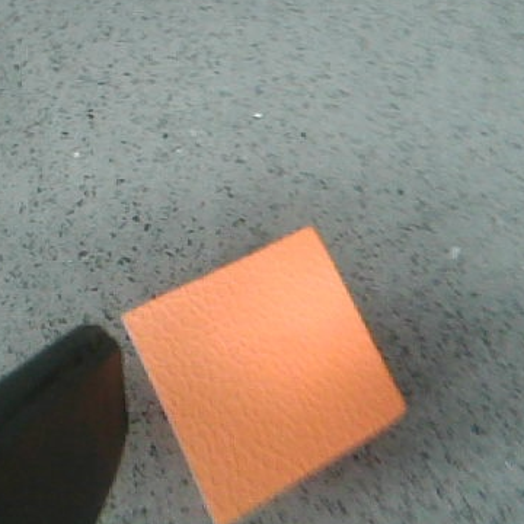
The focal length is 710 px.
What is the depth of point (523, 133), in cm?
31.0
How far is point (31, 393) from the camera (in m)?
0.088
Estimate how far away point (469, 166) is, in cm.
29.9
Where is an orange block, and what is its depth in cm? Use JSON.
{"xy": [270, 376], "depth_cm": 19.3}
